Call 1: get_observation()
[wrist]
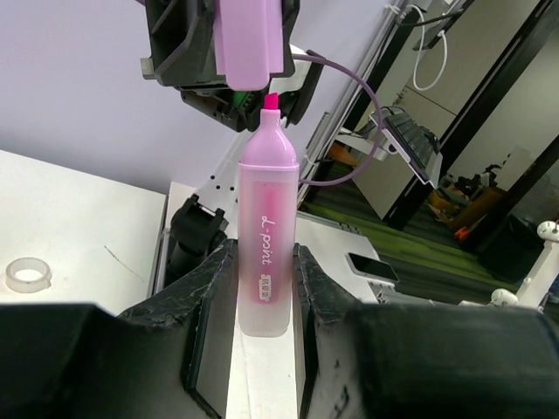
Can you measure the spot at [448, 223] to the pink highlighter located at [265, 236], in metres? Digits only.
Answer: 4.852
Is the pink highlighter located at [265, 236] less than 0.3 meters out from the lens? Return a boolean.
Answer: true
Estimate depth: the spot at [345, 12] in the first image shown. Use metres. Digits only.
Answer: 0.668
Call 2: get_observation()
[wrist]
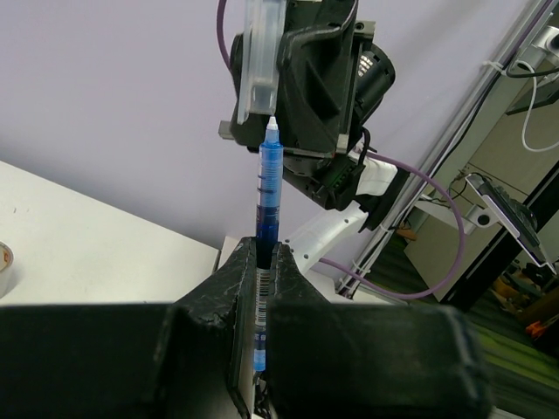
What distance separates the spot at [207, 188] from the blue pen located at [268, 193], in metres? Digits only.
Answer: 0.594
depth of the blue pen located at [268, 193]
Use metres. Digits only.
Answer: 0.135
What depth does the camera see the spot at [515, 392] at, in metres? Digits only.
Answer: 2.496
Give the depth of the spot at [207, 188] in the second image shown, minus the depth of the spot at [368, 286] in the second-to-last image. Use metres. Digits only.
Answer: -0.134
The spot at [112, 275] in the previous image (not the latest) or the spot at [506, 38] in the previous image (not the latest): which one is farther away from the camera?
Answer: spot at [506, 38] in the previous image (not the latest)
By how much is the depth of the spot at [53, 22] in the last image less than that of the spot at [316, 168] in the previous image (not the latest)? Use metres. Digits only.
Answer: 0.258
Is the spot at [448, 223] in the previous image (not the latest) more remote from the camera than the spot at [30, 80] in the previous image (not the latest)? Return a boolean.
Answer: true
